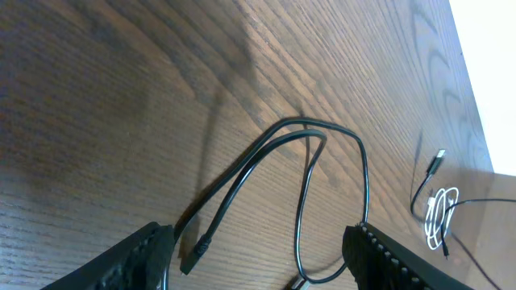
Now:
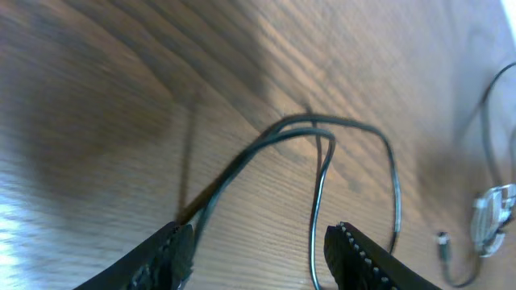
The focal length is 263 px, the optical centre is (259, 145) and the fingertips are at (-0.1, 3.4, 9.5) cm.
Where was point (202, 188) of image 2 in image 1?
[214, 176]
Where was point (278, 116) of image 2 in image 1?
[277, 117]
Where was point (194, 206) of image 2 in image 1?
[206, 192]
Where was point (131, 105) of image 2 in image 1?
[162, 101]
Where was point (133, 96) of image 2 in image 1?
[164, 93]
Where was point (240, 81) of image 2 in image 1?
[249, 86]
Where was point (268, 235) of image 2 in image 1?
[263, 220]
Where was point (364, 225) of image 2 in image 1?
[340, 216]
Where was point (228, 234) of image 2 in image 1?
[231, 218]
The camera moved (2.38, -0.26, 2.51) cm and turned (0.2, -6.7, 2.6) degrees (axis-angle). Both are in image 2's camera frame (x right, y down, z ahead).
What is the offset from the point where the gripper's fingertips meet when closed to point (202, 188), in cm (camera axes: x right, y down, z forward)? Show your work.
In image 1: (214, 176)
Lens distortion: small
With the camera's turn undone = (214, 176) rotated by (-0.2, 6.7, -2.6) degrees = (247, 178)
Shift in x = 247 − 202 = 45 px
Pixels from centre = 247 − 259 = -12 px
Depth = (focal length × move right − pixels from centre × move ahead) ÷ shift = (263 × 2.38 − (-12) × 2.51) ÷ 45 = (625.94 − (-30.12)) ÷ 45 = 656.06 ÷ 45 = 14.6 cm
Right of the camera = (x − centre x) × depth ÷ focal length = (202 − 259) × 14.6 ÷ 263 = -3.2 cm
Down from the camera = (y − centre y) × depth ÷ focal length = (188 − 145) × 14.6 ÷ 263 = 2.4 cm
Offset = (right, down, depth) − fingertips = (-3.2, 2.4, 14.6) − (-0.1, 3.4, 9.5) = (-3.1, -1.0, 5.1) cm
Between the fingers? no
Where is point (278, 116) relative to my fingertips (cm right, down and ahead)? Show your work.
In image 1: (277, 117)
Lens distortion: small
With the camera's turn undone = (277, 117) rotated by (-0.2, 6.7, -2.6) degrees = (307, 116)
Shift in x = 307 − 278 = 29 px
Pixels from centre = 307 − 259 = 48 px
Depth = (focal length × move right − pixels from centre × move ahead) ÷ shift = (263 × 2.38 − 48 × 2.51) ÷ 29 = (625.94 − 120.48) ÷ 29 = 505.46 ÷ 29 = 17.4 cm
Right of the camera = (x − centre x) × depth ÷ focal length = (278 − 259) × 17.4 ÷ 263 = 1.3 cm
Down from the camera = (y − centre y) × depth ÷ focal length = (116 − 145) × 17.4 ÷ 263 = -1.9 cm
Offset = (right, down, depth) − fingertips = (1.3, -1.9, 17.4) − (-0.1, 3.4, 9.5) = (1.4, -5.3, 7.9) cm
Between the fingers? no
